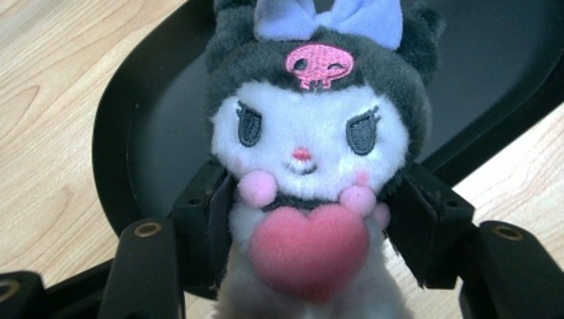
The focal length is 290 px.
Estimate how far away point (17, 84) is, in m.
0.178
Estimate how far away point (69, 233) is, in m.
0.177
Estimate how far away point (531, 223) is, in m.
0.169
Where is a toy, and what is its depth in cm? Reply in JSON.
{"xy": [318, 109], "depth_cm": 6.6}
